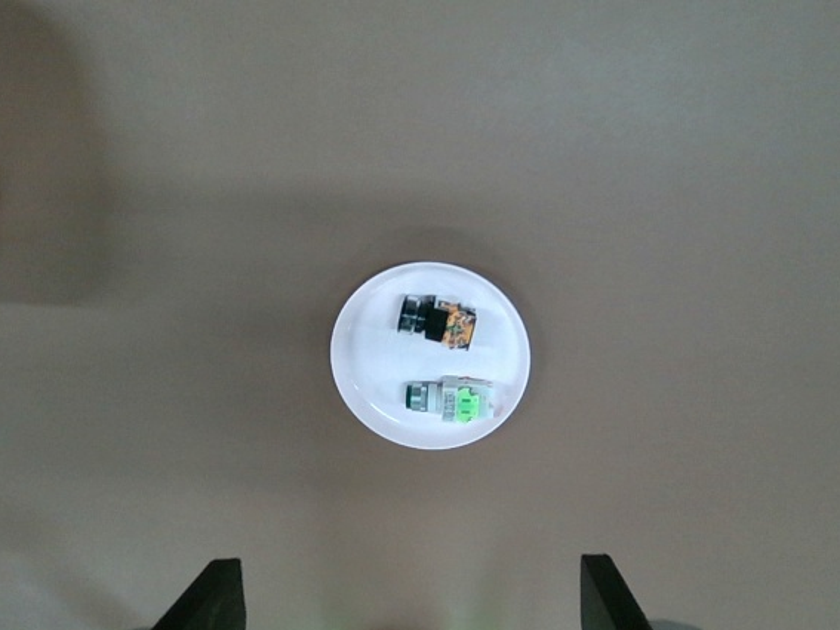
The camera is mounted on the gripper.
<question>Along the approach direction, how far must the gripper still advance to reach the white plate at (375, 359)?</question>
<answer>0.387m along the approach axis.</answer>
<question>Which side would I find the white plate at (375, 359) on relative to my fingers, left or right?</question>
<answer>I'm going with left.</answer>
